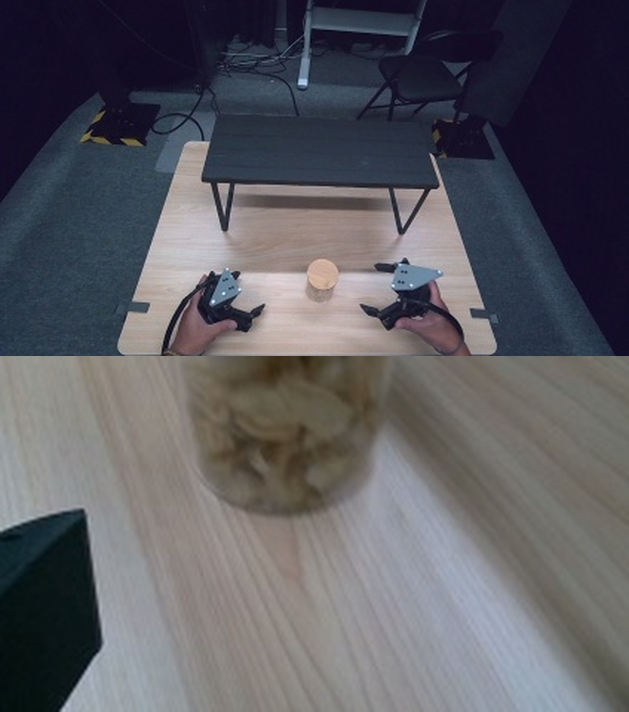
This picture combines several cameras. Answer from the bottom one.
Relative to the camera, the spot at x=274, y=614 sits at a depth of nine inches.
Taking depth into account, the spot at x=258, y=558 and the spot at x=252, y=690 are two inches apart.
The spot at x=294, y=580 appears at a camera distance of nine inches.
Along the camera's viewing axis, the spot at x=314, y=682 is eight inches out.
